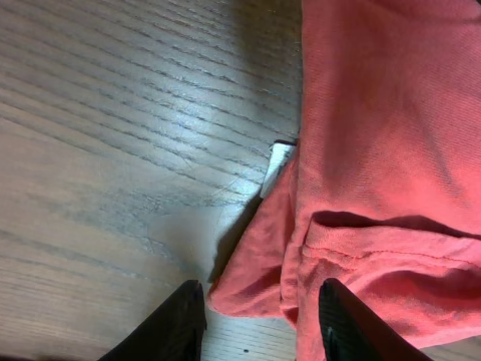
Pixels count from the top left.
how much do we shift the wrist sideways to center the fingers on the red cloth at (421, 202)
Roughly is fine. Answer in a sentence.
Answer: The lateral shift required before the jaws line up with the red cloth at (421, 202) is 7 cm to the right.
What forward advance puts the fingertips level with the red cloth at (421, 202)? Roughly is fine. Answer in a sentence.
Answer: Along the tool axis, the red cloth at (421, 202) sits beyond the tool tip by 5 cm.
